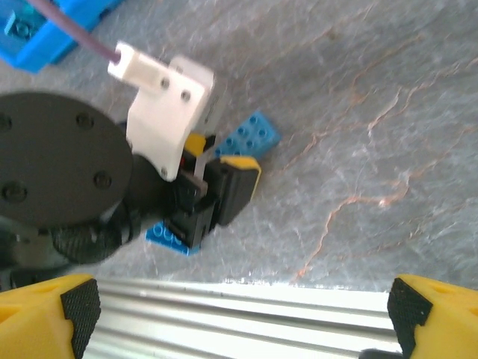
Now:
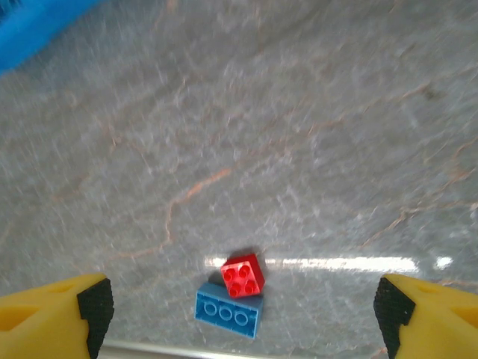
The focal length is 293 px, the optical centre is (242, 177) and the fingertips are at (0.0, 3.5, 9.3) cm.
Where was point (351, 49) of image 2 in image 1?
[276, 9]
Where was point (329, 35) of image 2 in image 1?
[261, 2]
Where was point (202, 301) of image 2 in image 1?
[153, 225]
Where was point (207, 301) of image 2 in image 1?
[156, 223]
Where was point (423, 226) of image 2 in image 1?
[330, 148]
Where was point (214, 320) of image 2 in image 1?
[159, 240]
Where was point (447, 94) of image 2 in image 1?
[344, 34]
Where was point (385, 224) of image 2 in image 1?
[300, 148]
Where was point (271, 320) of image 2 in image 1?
[209, 248]
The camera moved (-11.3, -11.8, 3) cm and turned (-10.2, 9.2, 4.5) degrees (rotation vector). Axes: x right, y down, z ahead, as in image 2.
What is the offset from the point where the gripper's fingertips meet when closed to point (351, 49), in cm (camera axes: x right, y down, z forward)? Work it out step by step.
Same point in image 1: (276, 9)
Lens distortion: small
Corrected for the turn = (276, 9) rotated by (10.2, -9.2, -4.5) degrees = (213, -69)
Shift in x = 213 − 351 = -138 px
Pixels from centre = 213 − 242 = -29 px
Depth = (focal length × move right − pixels from centre × move ahead) ÷ shift = (293 × (-11.3) − (-29) × 3) ÷ (-138) = (-3310.9 − (-87)) ÷ (-138) = -3223.9 ÷ (-138) = 23.4 cm
Right of the camera = (x − centre x) × depth ÷ focal length = (351 − 242) × 23.4 ÷ 293 = 8.7 cm
Down from the camera = (y − centre y) × depth ÷ focal length = (49 − 177) × 23.4 ÷ 293 = -10.2 cm
From the fingertips = (right, down, depth) − fingertips = (8.7, -10.2, 23.4) − (0.0, 3.5, 9.3) = (8.7, -13.7, 14.1) cm
Between the fingers? no
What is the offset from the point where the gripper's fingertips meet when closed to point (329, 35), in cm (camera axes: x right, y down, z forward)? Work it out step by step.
Same point in image 1: (261, 2)
Lens distortion: small
Corrected for the turn = (261, 2) rotated by (10.2, -9.2, -4.5) degrees = (195, -79)
Shift in x = 195 − 329 = -134 px
Pixels from centre = 195 − 242 = -47 px
Depth = (focal length × move right − pixels from centre × move ahead) ÷ shift = (293 × (-11.3) − (-47) × 3) ÷ (-134) = (-3310.9 − (-141)) ÷ (-134) = -3169.9 ÷ (-134) = 23.7 cm
Right of the camera ≈ 7.2 cm
Down from the camera ≈ -11.5 cm
From the fingertips = (right, down, depth) − fingertips = (7.2, -11.5, 23.7) − (0.0, 3.5, 9.3) = (7.2, -15.0, 14.4) cm
Between the fingers? no
